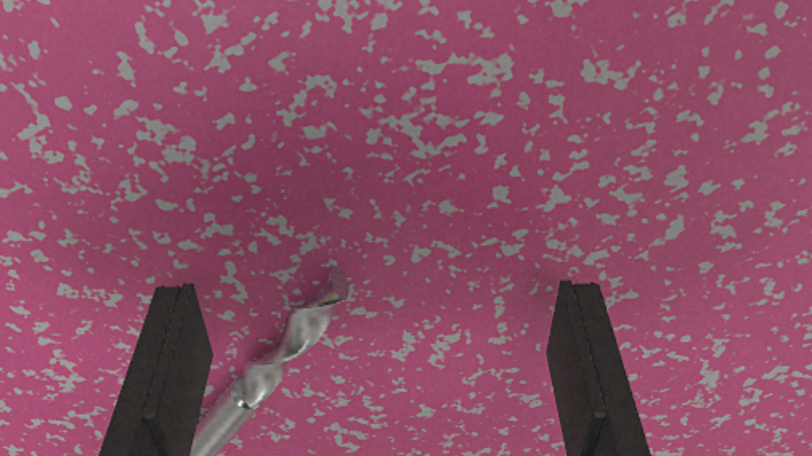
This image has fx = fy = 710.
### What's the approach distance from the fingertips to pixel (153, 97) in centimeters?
1.3 cm

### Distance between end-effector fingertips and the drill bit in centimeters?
3.7 cm

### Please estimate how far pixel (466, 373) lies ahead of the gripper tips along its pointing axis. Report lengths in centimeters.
1.2 cm

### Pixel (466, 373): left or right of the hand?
right

